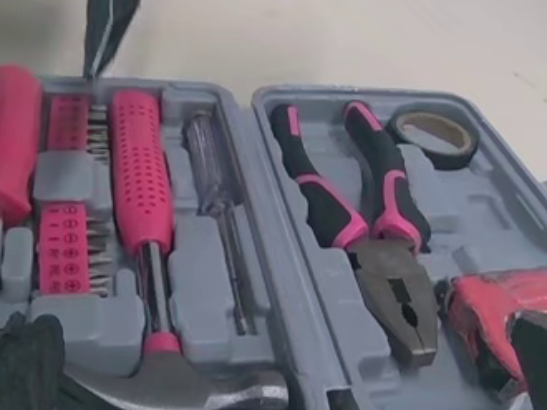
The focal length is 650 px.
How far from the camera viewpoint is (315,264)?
244 mm

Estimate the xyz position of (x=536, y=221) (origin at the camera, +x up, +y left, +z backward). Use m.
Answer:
(-0.007, -0.116, -0.292)

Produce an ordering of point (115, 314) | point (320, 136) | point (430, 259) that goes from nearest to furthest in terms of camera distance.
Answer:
point (115, 314)
point (430, 259)
point (320, 136)

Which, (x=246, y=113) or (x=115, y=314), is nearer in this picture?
(x=115, y=314)

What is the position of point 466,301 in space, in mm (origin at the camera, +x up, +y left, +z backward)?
(-35, -70, -239)

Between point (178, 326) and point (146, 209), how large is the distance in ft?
0.179

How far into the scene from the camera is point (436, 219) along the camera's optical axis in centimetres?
28.5

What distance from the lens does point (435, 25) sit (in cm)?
49.4

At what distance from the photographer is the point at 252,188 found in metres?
0.268

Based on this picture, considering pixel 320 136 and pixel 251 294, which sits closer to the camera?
pixel 251 294

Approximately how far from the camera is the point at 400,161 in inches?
11.98

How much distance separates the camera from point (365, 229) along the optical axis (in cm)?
26.5

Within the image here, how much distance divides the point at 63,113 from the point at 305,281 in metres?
0.133

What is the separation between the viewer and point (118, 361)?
0.206 m

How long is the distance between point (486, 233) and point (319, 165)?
81 millimetres

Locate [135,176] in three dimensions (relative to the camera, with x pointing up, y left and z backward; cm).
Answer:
(1.1, 5.6, -26.3)

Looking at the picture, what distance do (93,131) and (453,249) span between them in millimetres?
164

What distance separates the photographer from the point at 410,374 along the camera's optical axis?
0.220m

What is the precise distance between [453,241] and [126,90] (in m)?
0.164

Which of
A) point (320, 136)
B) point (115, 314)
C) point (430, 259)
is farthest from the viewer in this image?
point (320, 136)

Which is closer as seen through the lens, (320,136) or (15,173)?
(15,173)

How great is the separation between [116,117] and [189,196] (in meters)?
0.055

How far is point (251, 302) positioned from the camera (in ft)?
0.755
